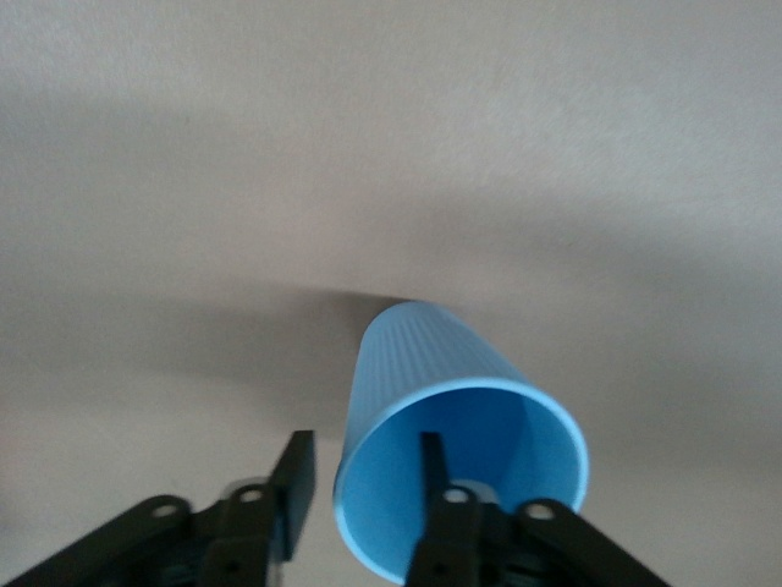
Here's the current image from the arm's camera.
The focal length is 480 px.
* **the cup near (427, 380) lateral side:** right
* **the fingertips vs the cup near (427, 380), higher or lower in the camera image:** lower
